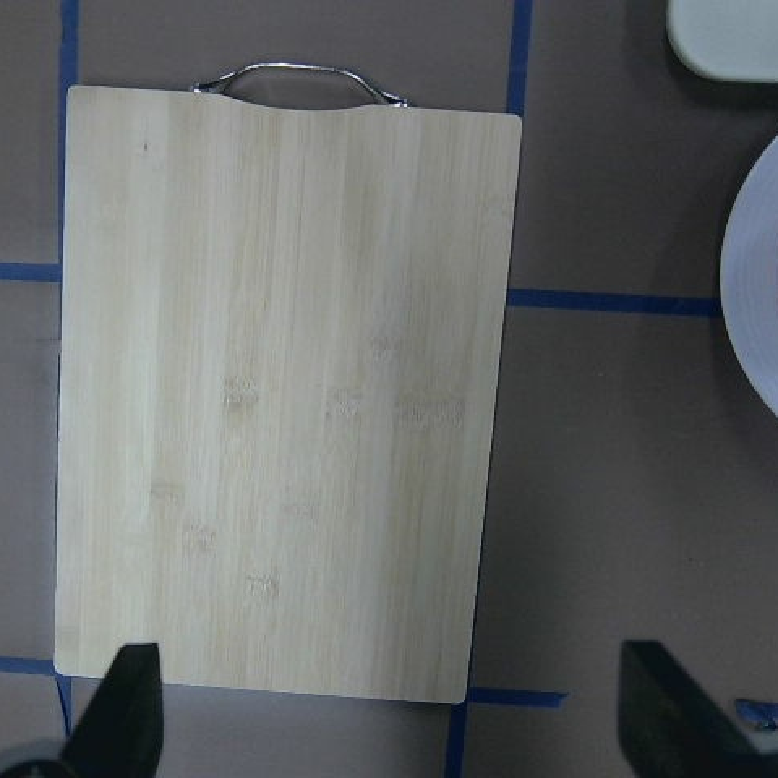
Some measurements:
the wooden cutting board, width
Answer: 0.243 m
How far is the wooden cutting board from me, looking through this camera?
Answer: 0.411 m
